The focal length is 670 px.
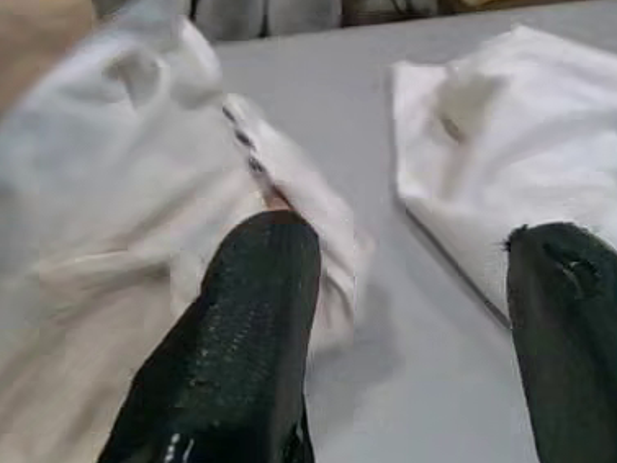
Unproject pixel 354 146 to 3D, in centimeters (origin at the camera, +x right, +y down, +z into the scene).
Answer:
(3.3, -6.0, 47.0)

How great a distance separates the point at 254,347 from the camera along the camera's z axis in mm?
67

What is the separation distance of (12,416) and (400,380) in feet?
0.471

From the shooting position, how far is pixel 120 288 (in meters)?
0.256

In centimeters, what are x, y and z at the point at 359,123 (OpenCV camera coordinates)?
(3.9, -8.2, 50.3)

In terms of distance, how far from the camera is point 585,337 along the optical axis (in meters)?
0.070

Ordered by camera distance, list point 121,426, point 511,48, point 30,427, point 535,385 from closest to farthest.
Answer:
1. point 121,426
2. point 535,385
3. point 30,427
4. point 511,48

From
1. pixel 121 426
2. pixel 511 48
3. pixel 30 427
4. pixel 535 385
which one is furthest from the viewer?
pixel 511 48

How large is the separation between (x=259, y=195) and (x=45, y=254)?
3.48 inches

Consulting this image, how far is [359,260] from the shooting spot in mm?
287

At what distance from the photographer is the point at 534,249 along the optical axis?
8.8 cm

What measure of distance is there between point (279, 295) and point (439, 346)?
226 mm

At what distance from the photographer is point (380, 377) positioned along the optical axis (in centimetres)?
27.9

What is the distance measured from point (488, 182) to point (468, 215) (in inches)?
1.29

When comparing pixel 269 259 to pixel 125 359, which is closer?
pixel 269 259

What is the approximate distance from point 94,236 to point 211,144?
0.071m

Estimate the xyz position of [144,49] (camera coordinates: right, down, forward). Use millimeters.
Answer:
(-69, -77, 285)

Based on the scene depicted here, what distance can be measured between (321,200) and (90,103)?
0.338ft

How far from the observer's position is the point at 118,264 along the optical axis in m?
0.253

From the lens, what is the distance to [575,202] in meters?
0.316

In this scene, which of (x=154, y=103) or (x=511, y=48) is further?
(x=511, y=48)

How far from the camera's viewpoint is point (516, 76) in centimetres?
41.6

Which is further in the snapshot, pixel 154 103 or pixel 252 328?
pixel 154 103
